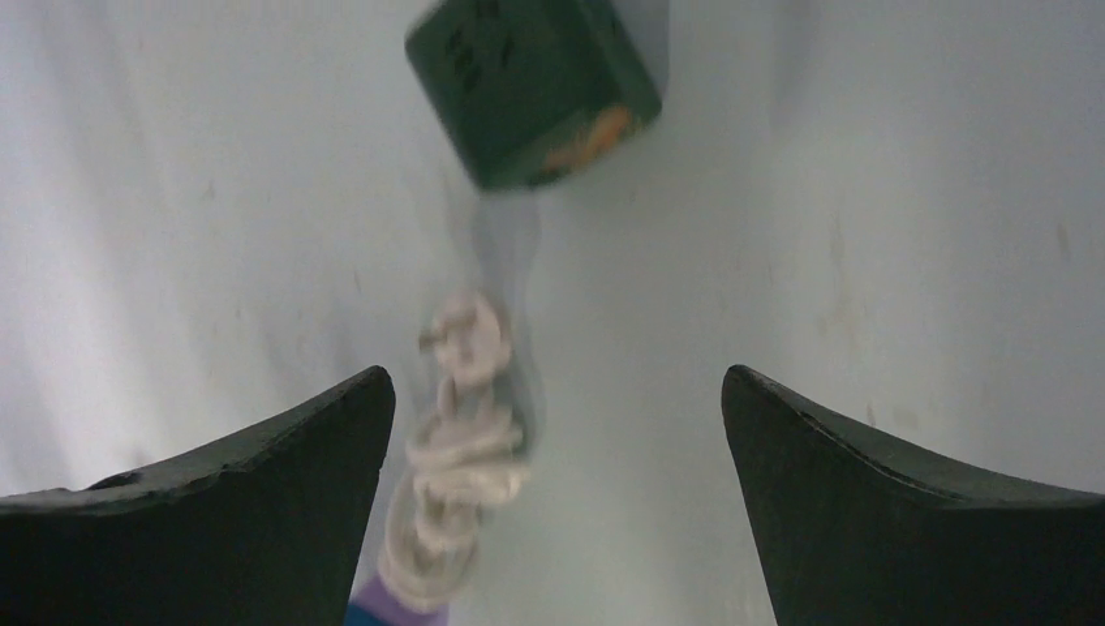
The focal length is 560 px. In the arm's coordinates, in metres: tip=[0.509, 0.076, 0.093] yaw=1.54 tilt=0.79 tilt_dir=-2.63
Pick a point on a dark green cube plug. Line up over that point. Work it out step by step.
Dark green cube plug: at (538, 88)
Spot straight below the gripper: (653, 316)
Error right in the image ~ -0.017 m
Error up in the image ~ 0.078 m
Image right, in the arm's axes = (cos(yaw), sin(yaw)) = (cos(1.54), sin(1.54)) = (0.031, 1.000)
Image up, in the arm's axes = (-sin(yaw), cos(yaw)) = (-1.000, 0.031)
Move = error right * image right + error up * image up = -0.017 * (0.031, 1.000) + 0.078 * (-1.000, 0.031) = (-0.079, -0.015) m
New position = tip + move = (0.509, 0.076) + (-0.079, -0.015) = (0.430, 0.061) m
Distance to move = sqrt((-0.079)**2 + (-0.015)**2) = 0.080 m
Lined up before the move (within 0.02 m)? 0.080 >= 0.02, so no
